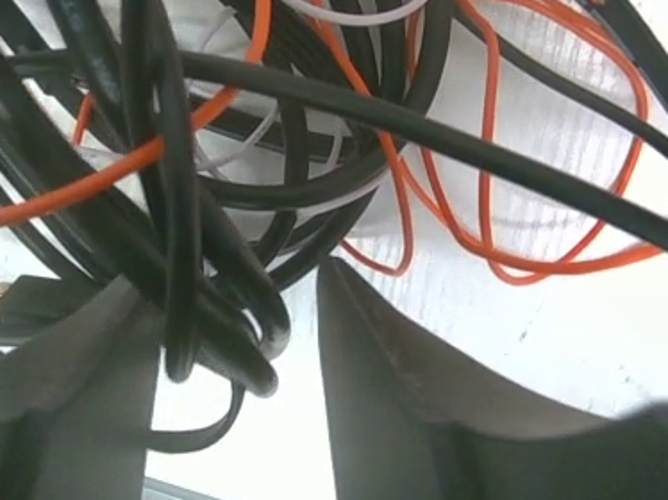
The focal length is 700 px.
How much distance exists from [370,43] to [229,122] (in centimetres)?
4.2

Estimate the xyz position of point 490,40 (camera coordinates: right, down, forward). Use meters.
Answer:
(0.034, -0.047, 0.157)

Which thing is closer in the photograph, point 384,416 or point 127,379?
point 384,416

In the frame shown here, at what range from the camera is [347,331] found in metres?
0.110

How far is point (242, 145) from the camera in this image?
0.579 ft

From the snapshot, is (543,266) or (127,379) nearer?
(127,379)

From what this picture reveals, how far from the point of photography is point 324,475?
0.220 meters

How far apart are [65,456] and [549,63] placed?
0.132 meters

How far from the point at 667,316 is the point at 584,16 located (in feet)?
0.246

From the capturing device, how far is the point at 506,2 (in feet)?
0.508

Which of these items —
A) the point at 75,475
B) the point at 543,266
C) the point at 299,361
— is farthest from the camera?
the point at 299,361

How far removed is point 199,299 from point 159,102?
2.7cm

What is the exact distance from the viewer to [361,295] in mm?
123

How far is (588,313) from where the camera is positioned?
0.182 meters

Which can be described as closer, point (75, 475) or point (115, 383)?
point (75, 475)

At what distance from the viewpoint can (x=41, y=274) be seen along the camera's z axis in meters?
0.205

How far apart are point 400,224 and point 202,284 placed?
0.095 metres

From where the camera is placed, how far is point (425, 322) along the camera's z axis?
7.52 inches

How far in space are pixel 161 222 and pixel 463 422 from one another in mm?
41

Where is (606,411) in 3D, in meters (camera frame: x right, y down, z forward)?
(0.069, 0.041, 0.193)

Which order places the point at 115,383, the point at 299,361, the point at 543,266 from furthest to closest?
the point at 299,361
the point at 543,266
the point at 115,383

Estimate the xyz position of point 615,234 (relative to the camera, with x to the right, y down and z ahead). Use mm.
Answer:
(65, -4, 172)

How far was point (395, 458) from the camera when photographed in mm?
78
